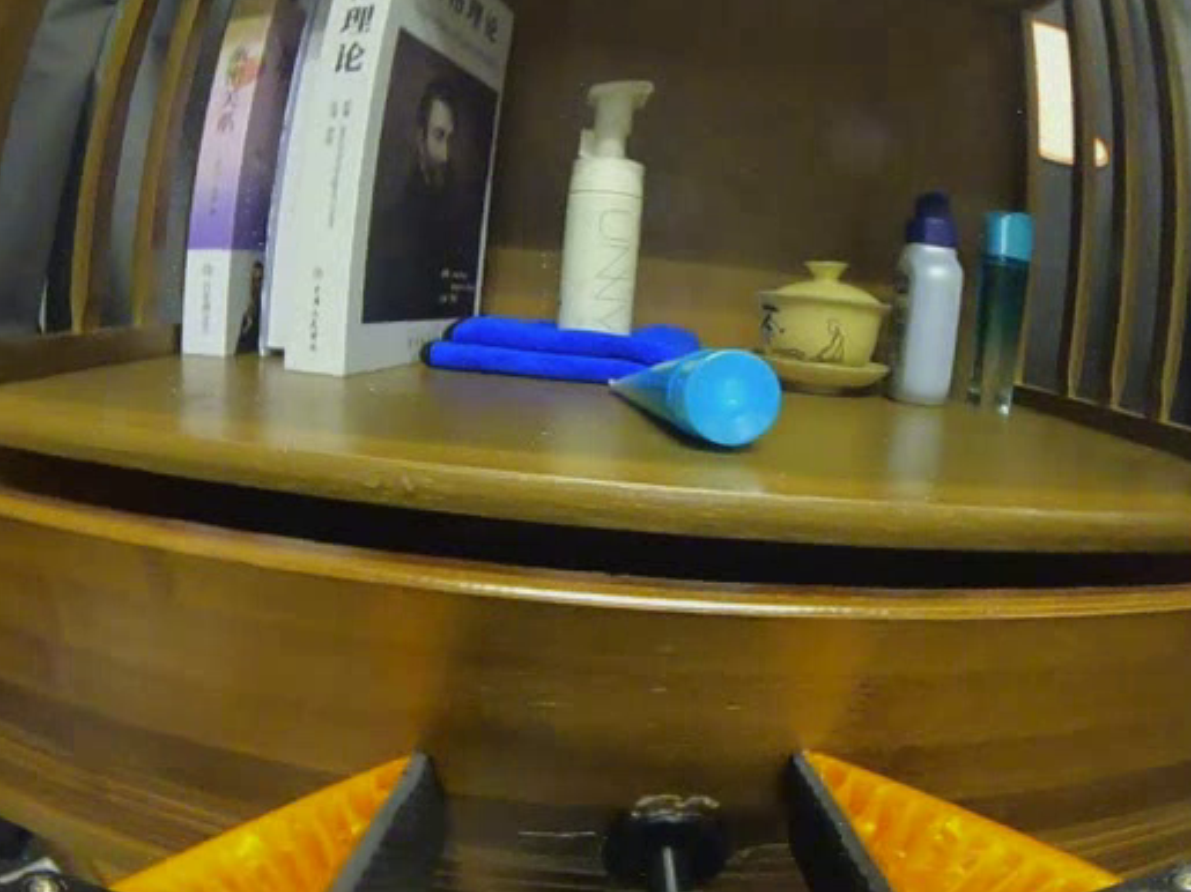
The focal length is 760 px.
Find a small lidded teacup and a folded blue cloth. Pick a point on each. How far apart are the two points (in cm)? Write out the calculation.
Small lidded teacup: at (824, 320), depth ~ 39.4 cm
Folded blue cloth: at (558, 343), depth ~ 37.6 cm
Difference across the image ~ 14.3 cm
Depth difference = 39.4 - 37.6 = 1.8 cm
Straight-line distance = sqrt(difference across the image**2 + depth difference**2) = sqrt(14.3**2 + 1.8**2) = 14.4 cm
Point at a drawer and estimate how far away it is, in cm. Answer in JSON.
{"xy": [593, 694], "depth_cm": 13.5}
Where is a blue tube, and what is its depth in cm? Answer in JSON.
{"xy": [708, 394], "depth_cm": 23.0}
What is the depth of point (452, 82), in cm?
35.8
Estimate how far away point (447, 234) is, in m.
0.40
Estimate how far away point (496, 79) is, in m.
0.41
